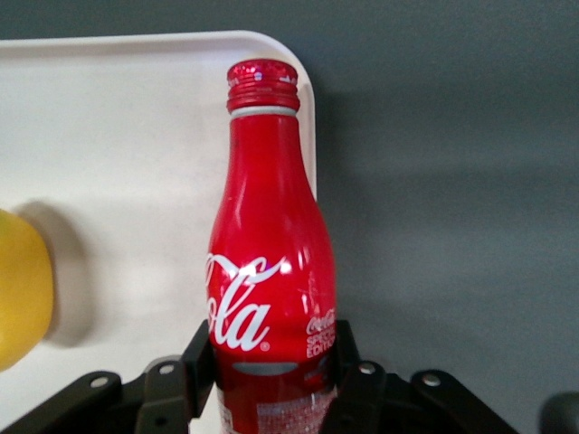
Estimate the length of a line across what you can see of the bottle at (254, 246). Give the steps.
Real size ≈ 4.4 cm
Endpoints: (210, 246), (330, 246)
Size in the image = 330 − 210 = 120 px
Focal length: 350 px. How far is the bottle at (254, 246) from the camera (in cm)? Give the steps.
Depth = focal length × real size / size in the image = 350 × 4.4 / 120 = 12.8 cm
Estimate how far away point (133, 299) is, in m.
0.20
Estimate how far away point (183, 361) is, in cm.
11.4
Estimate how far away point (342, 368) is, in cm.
11.3
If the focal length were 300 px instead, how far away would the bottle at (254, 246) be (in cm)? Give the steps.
Depth = focal length × real size / size in the image = 300 × 4.4 / 120 = 11.0 cm
